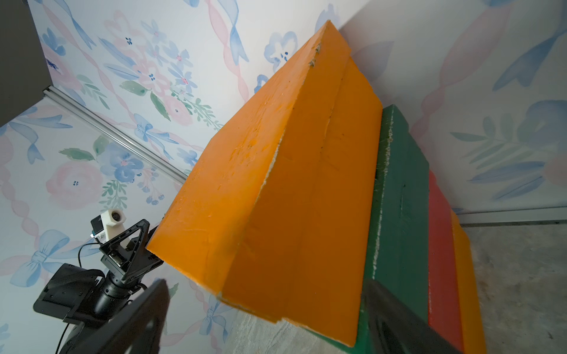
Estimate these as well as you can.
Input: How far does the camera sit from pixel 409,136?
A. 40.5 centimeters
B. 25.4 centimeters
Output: B.
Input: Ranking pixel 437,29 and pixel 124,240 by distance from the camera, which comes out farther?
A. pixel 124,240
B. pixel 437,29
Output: A.
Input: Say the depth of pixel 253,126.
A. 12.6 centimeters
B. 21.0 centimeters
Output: B.
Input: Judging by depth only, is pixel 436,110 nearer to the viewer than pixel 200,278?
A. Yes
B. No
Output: B.
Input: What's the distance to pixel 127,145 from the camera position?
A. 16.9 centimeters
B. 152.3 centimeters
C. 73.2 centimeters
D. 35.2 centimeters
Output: C.
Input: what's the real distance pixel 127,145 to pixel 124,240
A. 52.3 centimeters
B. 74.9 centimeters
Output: A.
